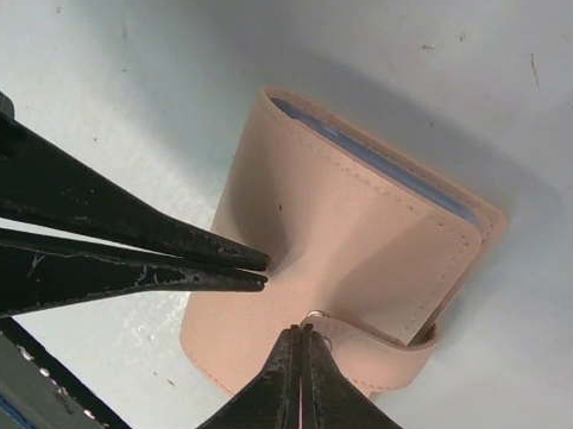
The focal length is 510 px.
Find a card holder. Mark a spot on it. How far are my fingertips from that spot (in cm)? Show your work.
Where the fingertips would meet: at (300, 340), depth ~ 14.9 cm
Card holder: at (377, 237), depth ~ 13.5 cm
Forward = object depth - fingertip depth = 13.5 - 14.9 = -1.4 cm
Right of the fingertips ~ 2.0 cm
Down from the fingertips ~ -2.9 cm
Straight-line distance = sqrt(forward**2 + right**2 + down**2) = sqrt((-1.4)**2 + 2.0**2 + (-2.9)**2) = 3.8 cm
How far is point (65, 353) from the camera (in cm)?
26.5
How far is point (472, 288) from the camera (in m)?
0.16
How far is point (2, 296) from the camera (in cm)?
9.6
